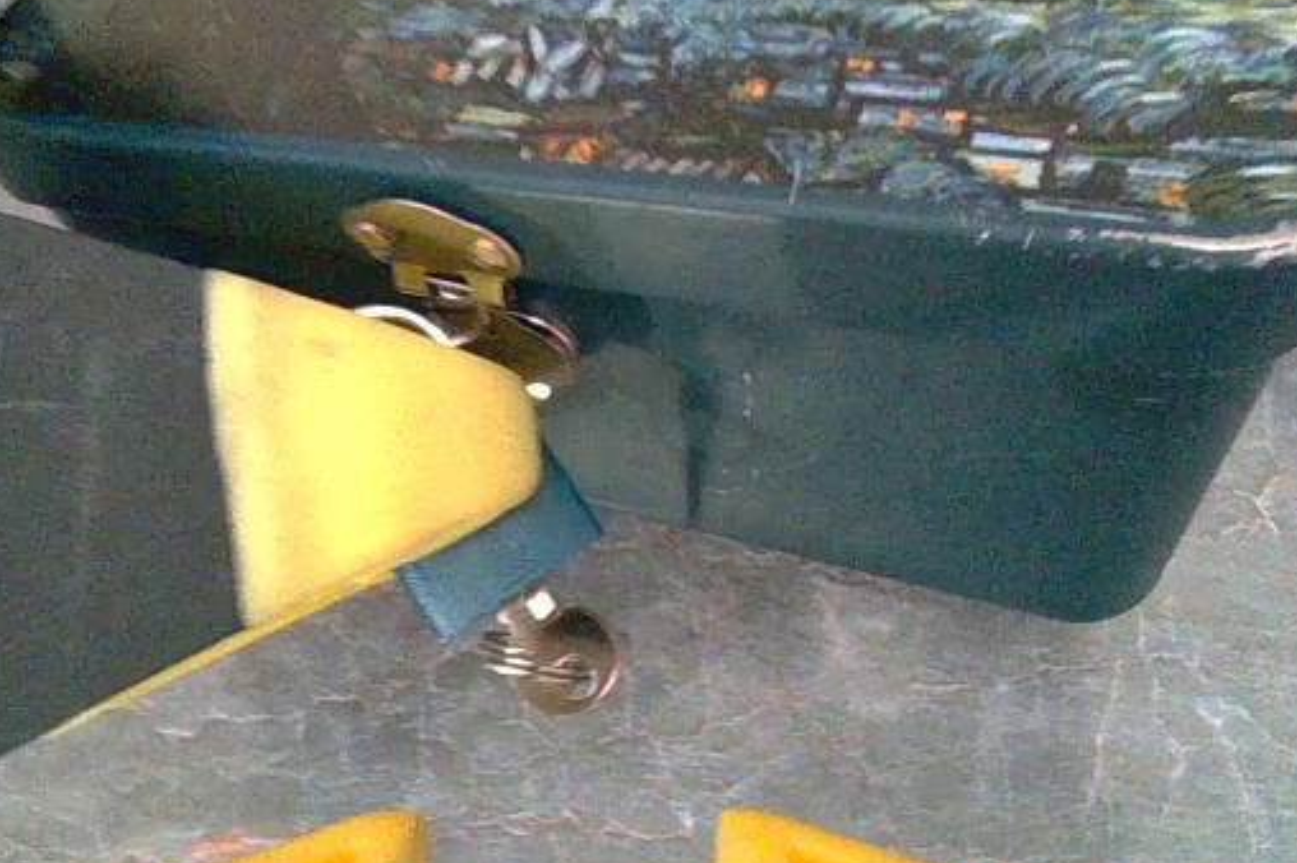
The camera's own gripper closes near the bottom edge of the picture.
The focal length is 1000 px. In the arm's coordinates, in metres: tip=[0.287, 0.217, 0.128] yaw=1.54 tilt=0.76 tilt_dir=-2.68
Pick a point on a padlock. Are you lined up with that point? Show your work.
Padlock: at (501, 557)
Going straight down, the gripper lands at: (808, 767)
Gap right in the picture ≈ -0.018 m
Gap up in the picture ≈ 0.031 m
Picture right, in the arm's axes = (cos(yaw), sin(yaw)) = (cos(1.54), sin(1.54)) = (0.031, 1.000)
Picture up, in the arm's axes = (-sin(yaw), cos(yaw)) = (-1.000, 0.031)
Move = gap right × picture right + gap up × picture up = -0.018 × (0.031, 1.000) + 0.031 × (-1.000, 0.031) = (-0.032, -0.017) m
Goal = tip + move = (0.287, 0.217) + (-0.032, -0.017) = (0.255, 0.200) m
Length of the move = √((-0.032)² + (-0.017)²) = 0.036 m
Lined up (within 0.02 m)? 0.036 ≥ 0.02, so no
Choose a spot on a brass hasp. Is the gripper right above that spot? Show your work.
Brass hasp: at (435, 259)
Going straight down, the gripper lands at: (808, 767)
Gap right in the picture ≈ -0.026 m
Gap up in the picture ≈ 0.070 m
Picture right, in the arm's axes = (cos(yaw), sin(yaw)) = (cos(1.54), sin(1.54)) = (0.031, 1.000)
Picture up, in the arm's axes = (-sin(yaw), cos(yaw)) = (-1.000, 0.031)
Move = gap right × picture right + gap up × picture up = -0.026 × (0.031, 1.000) + 0.070 × (-1.000, 0.031) = (-0.071, -0.024) m
Goal = tip + move = (0.287, 0.217) + (-0.071, -0.024) = (0.216, 0.193) m
Length of the move = √((-0.071)² + (-0.024)²) = 0.075 m
Lined up (within 0.02 m)? 0.075 ≥ 0.02, so no
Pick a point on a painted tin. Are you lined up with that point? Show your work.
Painted tin: at (968, 442)
Going straight down, the gripper lands at: (808, 767)
Gap right in the picture ≈ 0.036 m
Gap up in the picture ≈ 0.045 m
Picture right, in the arm's axes = (cos(yaw), sin(yaw)) = (cos(1.54), sin(1.54)) = (0.031, 1.000)
Picture up, in the arm's axes = (-sin(yaw), cos(yaw)) = (-1.000, 0.031)
Move = gap right × picture right + gap up × picture up = 0.036 × (0.031, 1.000) + 0.045 × (-1.000, 0.031) = (-0.044, 0.037) m
Goal = tip + move = (0.287, 0.217) + (-0.044, 0.037) = (0.243, 0.254) m
Length of the move = √((-0.044)² + 0.037²) = 0.057 m
Lined up (within 0.02 m)? 0.057 ≥ 0.02, so no
